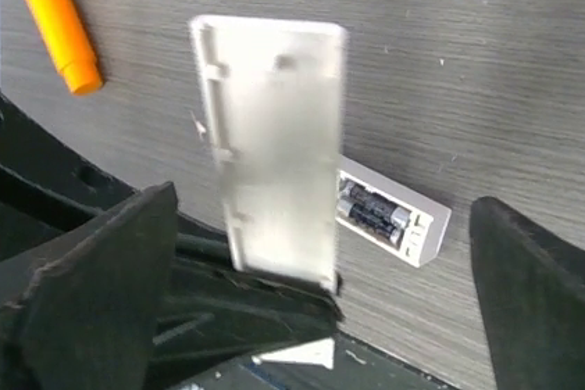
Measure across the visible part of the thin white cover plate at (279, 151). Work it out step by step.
Real size ≈ 2.9 cm
Opposite edges: (212, 153), (340, 157)
Size in the image = √((340 − 212)² + (157 − 153)²) = 128 px
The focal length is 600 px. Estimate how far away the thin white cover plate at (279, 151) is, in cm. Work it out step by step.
Distance = focal length × real size ÷ size in the image = 600 × 2.9 ÷ 128 = 13.6 cm
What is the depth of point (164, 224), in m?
0.14
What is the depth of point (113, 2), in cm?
48.1
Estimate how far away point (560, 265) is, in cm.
9.7
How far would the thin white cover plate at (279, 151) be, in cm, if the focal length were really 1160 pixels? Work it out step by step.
Distance = focal length × real size ÷ size in the image = 1160 × 2.9 ÷ 128 = 26.3 cm
